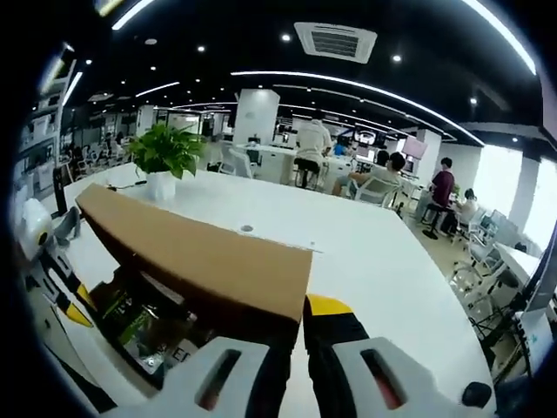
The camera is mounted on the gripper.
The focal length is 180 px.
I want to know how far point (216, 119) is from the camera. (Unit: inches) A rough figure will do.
213
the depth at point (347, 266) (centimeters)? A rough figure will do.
48
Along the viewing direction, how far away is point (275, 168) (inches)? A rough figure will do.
130
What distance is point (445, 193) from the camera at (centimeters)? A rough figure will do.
251
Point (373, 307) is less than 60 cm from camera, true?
Yes.
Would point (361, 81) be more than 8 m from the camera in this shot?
No.
